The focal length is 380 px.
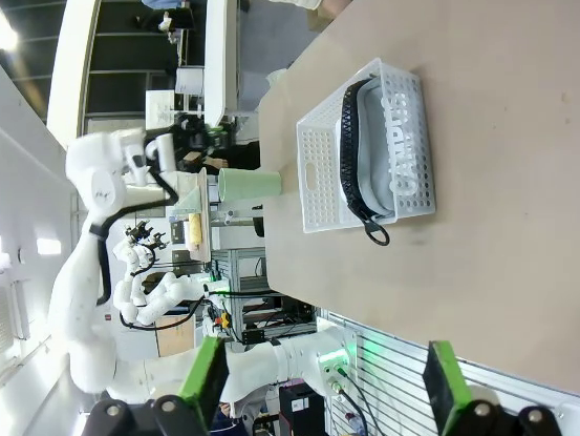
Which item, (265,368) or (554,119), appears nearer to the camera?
(554,119)

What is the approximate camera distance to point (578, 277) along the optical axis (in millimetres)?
303

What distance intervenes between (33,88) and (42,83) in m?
0.138

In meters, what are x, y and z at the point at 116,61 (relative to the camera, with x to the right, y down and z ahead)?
(-2.083, -1.897, 4.041)

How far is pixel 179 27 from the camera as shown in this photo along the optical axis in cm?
367.2

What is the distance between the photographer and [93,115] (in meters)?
4.046

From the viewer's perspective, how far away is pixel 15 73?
357.3 centimetres

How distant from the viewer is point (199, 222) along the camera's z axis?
92.65 inches

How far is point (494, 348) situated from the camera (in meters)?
0.428

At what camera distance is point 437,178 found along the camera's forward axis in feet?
1.678

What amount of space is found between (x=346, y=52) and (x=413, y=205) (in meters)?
0.422

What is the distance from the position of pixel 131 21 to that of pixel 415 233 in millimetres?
4728

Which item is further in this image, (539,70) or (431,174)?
(431,174)

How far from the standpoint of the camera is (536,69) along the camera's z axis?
1.042 feet

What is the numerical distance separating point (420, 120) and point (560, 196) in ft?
0.752

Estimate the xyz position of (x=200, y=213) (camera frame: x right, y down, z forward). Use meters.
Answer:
(-0.552, -0.028, 2.327)

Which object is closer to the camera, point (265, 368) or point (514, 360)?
point (514, 360)

